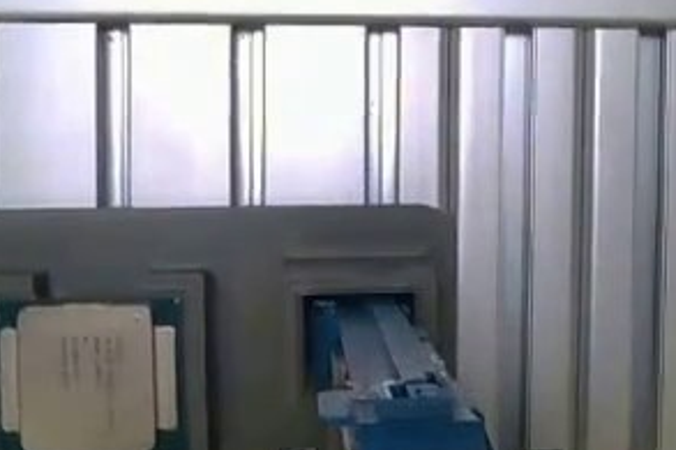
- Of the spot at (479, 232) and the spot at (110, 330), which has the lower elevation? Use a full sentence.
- The one that's lower is the spot at (479, 232).
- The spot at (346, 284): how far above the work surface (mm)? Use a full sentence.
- Relative to the work surface, the height of the spot at (346, 284) is 40 mm.
